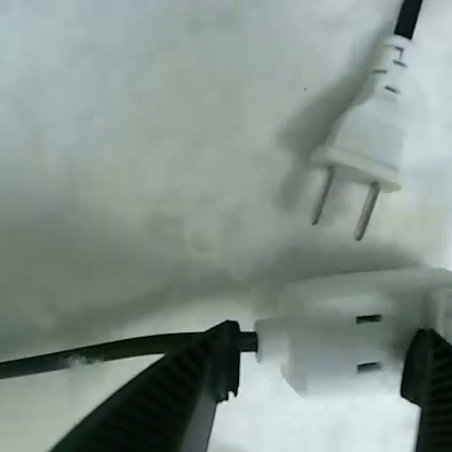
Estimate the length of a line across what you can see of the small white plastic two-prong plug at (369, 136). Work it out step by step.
Physical size ≈ 2.1 cm
Opposite edges: (330, 134), (403, 139)
Apparent size = √((403 − 330)² + (139 − 134)²) = 73 px
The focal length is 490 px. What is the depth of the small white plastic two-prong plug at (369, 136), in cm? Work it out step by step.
Depth = focal length × physical size / apparent size = 490 × 2.1 / 73 = 14.1 cm
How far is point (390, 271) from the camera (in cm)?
13.2
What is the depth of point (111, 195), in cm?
12.9
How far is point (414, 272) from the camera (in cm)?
13.0
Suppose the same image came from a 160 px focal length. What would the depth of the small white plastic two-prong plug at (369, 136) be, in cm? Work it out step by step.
Depth = focal length × physical size / apparent size = 160 × 2.1 / 73 = 4.6 cm
